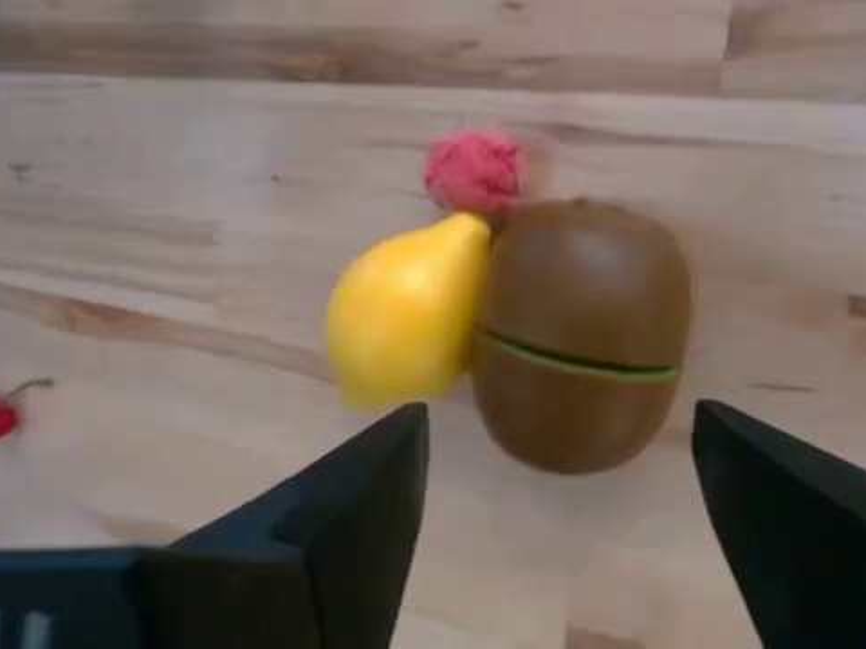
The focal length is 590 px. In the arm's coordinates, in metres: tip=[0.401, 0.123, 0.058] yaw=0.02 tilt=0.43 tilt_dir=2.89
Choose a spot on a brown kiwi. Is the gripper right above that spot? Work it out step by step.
Brown kiwi: pixel (578, 334)
Spot straight below the gripper: (594, 395)
Error right in the image ≈ -0.004 m
Error up in the image ≈ 0.013 m
Image right, in the arm's axes = (cos(yaw), sin(yaw)) = (cos(0.02), sin(0.02)) = (1.000, 0.020)
Image up, in the arm's axes = (-sin(yaw), cos(yaw)) = (-0.020, 1.000)
Move = error right · image right + error up · image up = -0.004 · (1.000, 0.020) + 0.013 · (-0.020, 1.000) = (-0.004, 0.013) m
Goal = tip + move = (0.401, 0.123) + (-0.004, 0.013) = (0.397, 0.136) m
Distance to move = √((-0.004)² + 0.013²) = 0.014 m
Lined up (within 0.02 m)? 0.014 < 0.02, so yes
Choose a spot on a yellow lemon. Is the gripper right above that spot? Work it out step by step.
Yellow lemon: pixel (405, 310)
Spot straight below the gripper: (594, 395)
Error right in the image ≈ -0.051 m
Error up in the image ≈ 0.013 m
Image right, in the arm's axes = (cos(yaw), sin(yaw)) = (cos(0.02), sin(0.02)) = (1.000, 0.020)
Image up, in the arm's axes = (-sin(yaw), cos(yaw)) = (-0.020, 1.000)
Move = error right · image right + error up · image up = -0.051 · (1.000, 0.020) + 0.013 · (-0.020, 1.000) = (-0.051, 0.012) m
Goal = tip + move = (0.401, 0.123) + (-0.051, 0.012) = (0.350, 0.135) m
Distance to move = √((-0.051)² + 0.012²) = 0.052 m
Lined up (within 0.02 m)? 0.052 ≥ 0.02, so no
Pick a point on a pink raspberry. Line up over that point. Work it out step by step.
Pink raspberry: pixel (473, 172)
Spot straight below the gripper: (594, 395)
Error right in the image ≈ -0.040 m
Error up in the image ≈ 0.047 m
Image right, in the arm's axes = (cos(yaw), sin(yaw)) = (cos(0.02), sin(0.02)) = (1.000, 0.020)
Image up, in the arm's axes = (-sin(yaw), cos(yaw)) = (-0.020, 1.000)
Move = error right · image right + error up · image up = -0.040 · (1.000, 0.020) + 0.047 · (-0.020, 1.000) = (-0.041, 0.046) m
Goal = tip + move = (0.401, 0.123) + (-0.041, 0.046) = (0.360, 0.169) m
Distance to move = √((-0.041)² + 0.046²) = 0.062 m
Lined up to begin with (within 0.02 m)? 0.062 ≥ 0.02, so no
